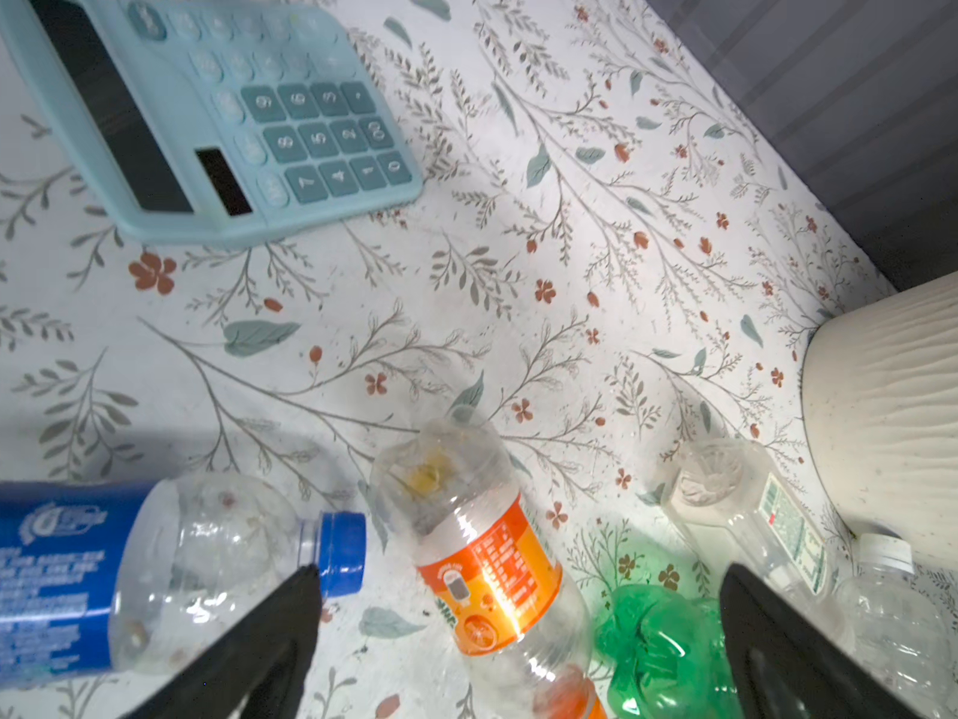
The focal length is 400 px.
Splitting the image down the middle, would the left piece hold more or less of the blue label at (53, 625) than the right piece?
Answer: more
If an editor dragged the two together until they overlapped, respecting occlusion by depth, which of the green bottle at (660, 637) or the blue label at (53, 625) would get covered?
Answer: the green bottle
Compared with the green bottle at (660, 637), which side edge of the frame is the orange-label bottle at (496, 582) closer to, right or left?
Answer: left
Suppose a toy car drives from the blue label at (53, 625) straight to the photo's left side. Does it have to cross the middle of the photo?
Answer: no
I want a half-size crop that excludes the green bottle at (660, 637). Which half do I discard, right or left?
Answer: right
